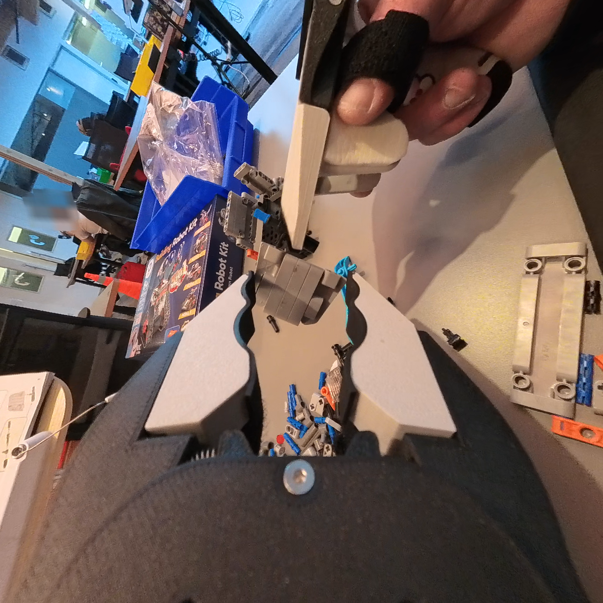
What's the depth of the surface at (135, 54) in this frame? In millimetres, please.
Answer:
Depth: 3947 millimetres.
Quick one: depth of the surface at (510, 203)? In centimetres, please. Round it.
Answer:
I'd estimate 16 centimetres.
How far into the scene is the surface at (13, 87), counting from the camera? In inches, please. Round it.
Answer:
Maybe 188 inches.
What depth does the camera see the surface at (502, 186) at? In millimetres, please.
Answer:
Around 169 millimetres.
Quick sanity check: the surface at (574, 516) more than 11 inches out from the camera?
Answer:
No.
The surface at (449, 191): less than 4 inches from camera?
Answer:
No.
